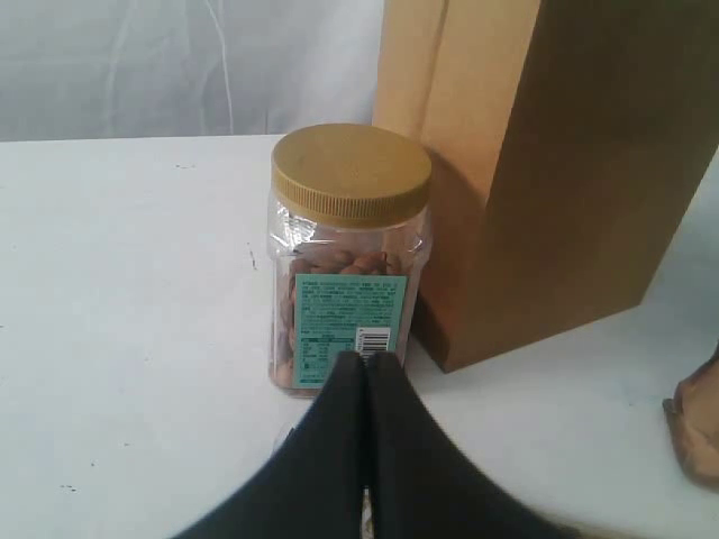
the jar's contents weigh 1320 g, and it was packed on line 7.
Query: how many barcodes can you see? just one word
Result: one
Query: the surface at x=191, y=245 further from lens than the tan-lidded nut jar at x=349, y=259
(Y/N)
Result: Y.
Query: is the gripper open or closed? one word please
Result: closed
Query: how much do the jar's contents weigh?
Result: 1320 g
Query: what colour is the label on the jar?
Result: the label on the jar is green.
